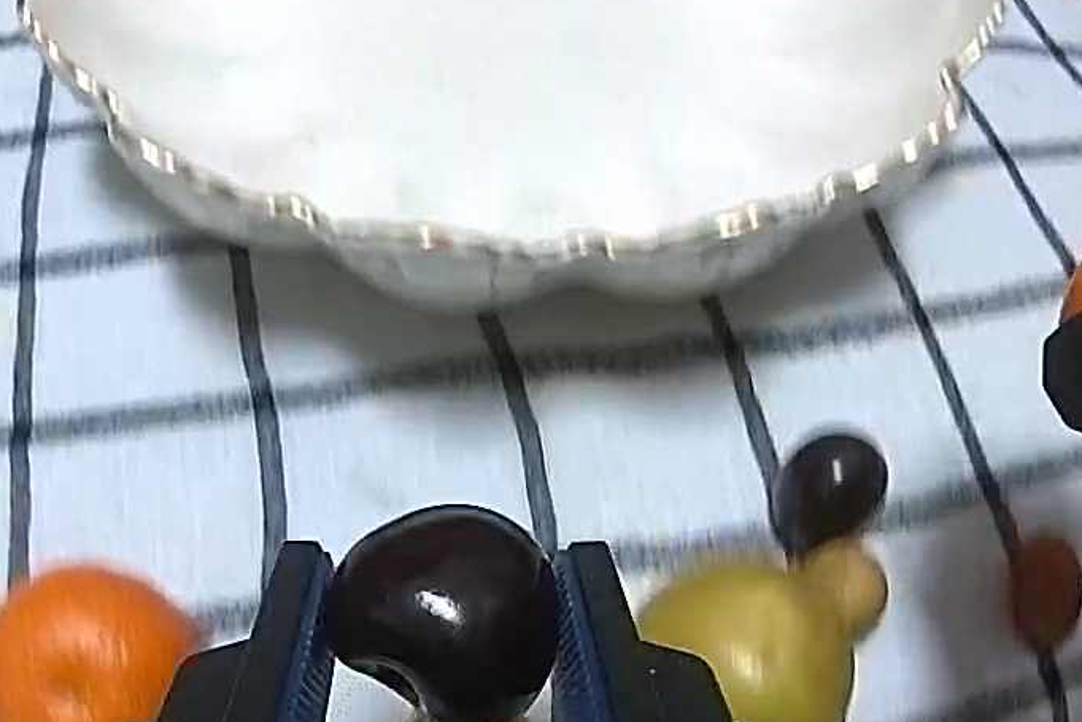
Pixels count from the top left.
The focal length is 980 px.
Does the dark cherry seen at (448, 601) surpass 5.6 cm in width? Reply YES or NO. NO
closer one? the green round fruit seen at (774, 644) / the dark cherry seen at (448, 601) The dark cherry
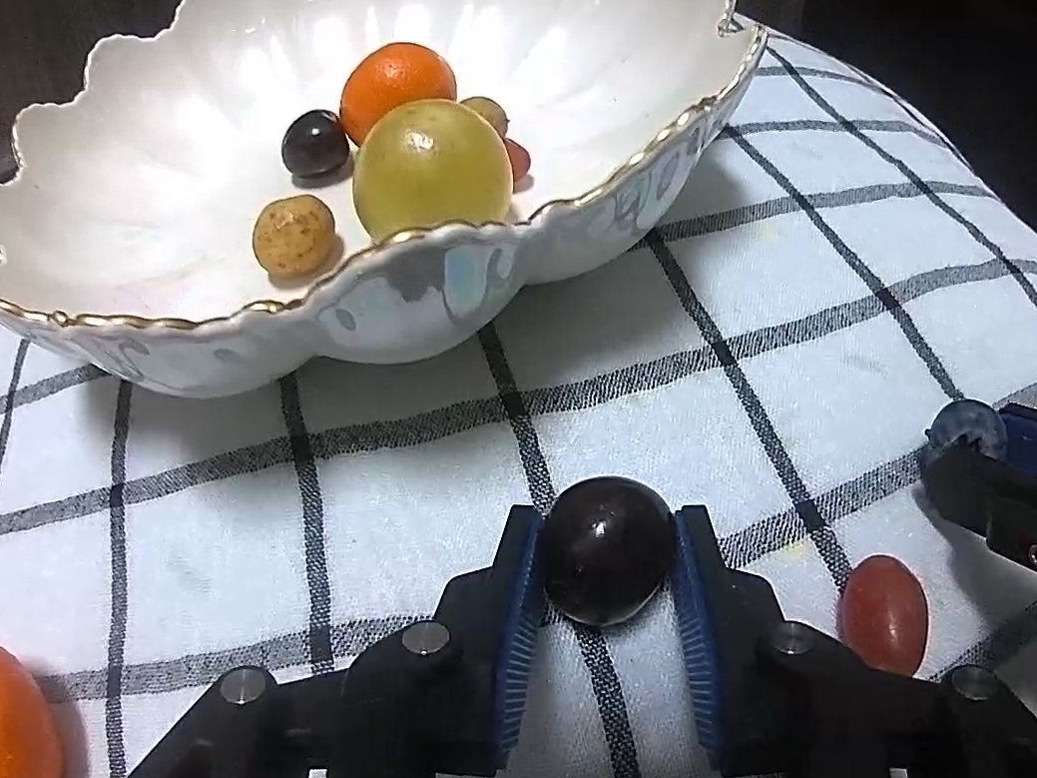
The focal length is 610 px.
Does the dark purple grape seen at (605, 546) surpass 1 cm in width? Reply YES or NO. YES
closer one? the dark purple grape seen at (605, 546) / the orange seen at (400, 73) The dark purple grape
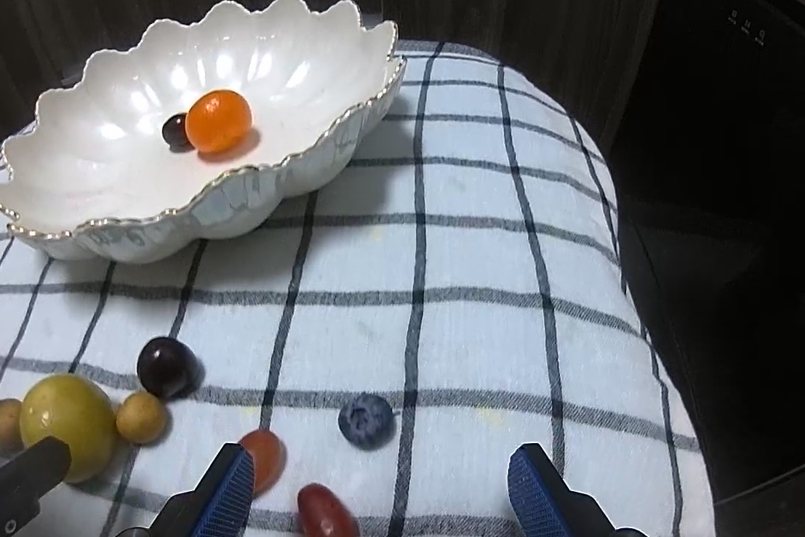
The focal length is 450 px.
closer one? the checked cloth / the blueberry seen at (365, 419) The blueberry
